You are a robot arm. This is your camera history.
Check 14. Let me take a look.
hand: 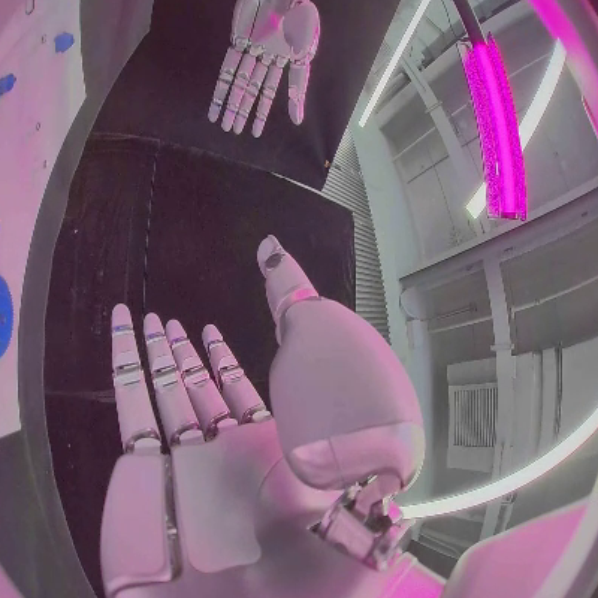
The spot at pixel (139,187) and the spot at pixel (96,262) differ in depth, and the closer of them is the spot at pixel (96,262).
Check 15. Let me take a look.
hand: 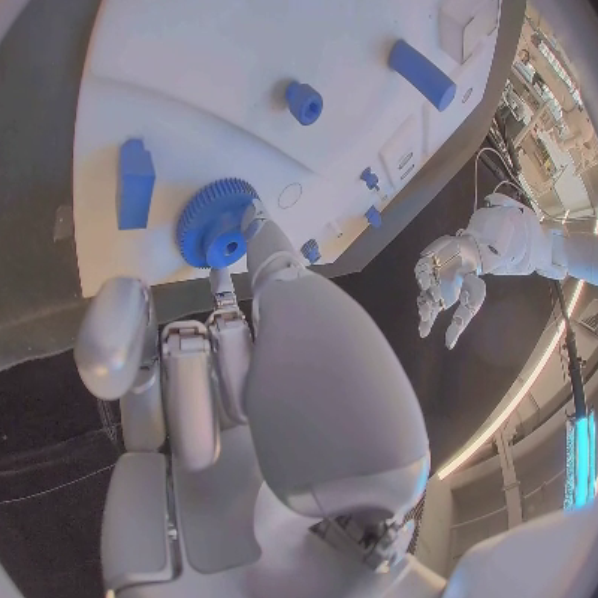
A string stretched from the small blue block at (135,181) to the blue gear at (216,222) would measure 0.059 m.
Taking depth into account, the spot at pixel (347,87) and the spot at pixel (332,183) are 0.093 m apart.
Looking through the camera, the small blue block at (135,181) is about 0.049 m away.
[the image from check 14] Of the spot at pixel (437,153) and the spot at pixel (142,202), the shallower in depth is the spot at pixel (142,202).
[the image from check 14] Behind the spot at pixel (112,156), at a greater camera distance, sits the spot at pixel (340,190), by 0.920 m.
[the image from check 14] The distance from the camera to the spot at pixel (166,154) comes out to 0.631 m.
